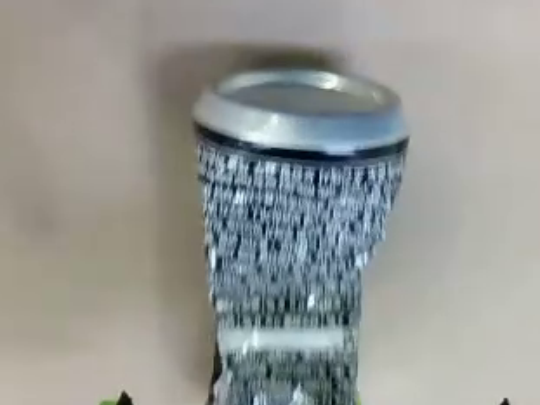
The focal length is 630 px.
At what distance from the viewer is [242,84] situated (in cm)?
15.7

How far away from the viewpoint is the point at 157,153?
0.17m

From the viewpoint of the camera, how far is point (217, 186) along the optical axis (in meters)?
0.14

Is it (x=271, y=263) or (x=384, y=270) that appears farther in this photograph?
(x=384, y=270)

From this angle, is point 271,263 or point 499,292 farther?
point 499,292

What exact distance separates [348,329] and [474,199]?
7.7cm

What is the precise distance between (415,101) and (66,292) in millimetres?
116

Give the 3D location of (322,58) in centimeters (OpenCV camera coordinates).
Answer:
(1.4, -4.0, 17.0)

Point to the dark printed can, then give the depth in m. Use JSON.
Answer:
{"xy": [289, 294], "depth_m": 0.144}

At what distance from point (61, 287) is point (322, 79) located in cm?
9.3

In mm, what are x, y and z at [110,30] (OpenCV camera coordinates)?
(-40, -44, 152)

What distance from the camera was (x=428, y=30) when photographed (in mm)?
175

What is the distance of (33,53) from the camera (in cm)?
14.9

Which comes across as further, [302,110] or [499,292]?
[499,292]

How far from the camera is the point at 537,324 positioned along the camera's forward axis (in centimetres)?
23.1

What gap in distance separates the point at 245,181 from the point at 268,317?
0.03 metres

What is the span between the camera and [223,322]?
0.490ft

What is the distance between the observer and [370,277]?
20.1 centimetres
